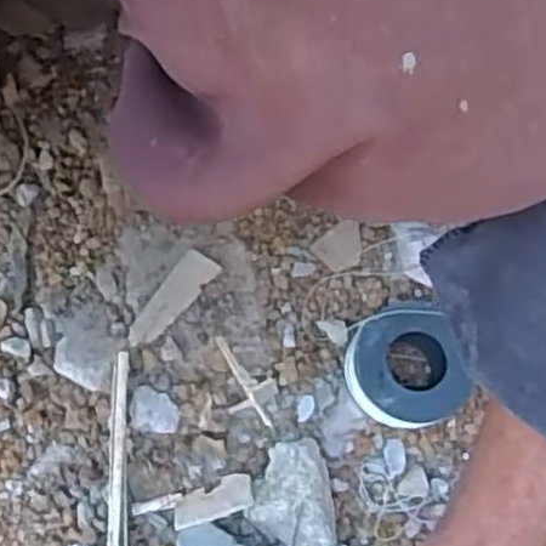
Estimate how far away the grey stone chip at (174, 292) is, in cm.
60.3
